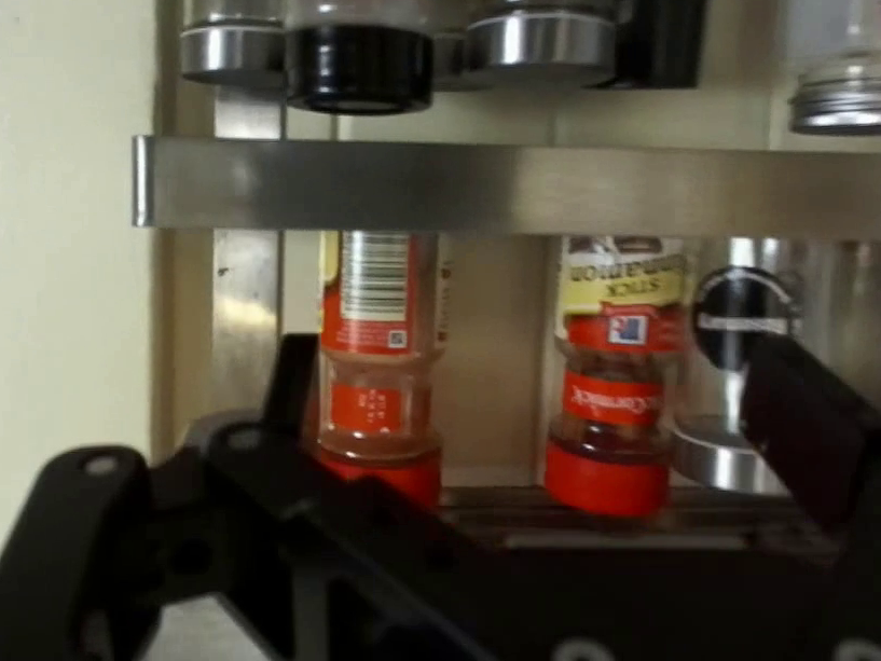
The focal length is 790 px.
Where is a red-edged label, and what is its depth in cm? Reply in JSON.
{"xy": [629, 328], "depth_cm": 24.1}
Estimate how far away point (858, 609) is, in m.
0.075
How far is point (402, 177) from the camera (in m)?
0.211
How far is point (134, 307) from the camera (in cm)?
27.8
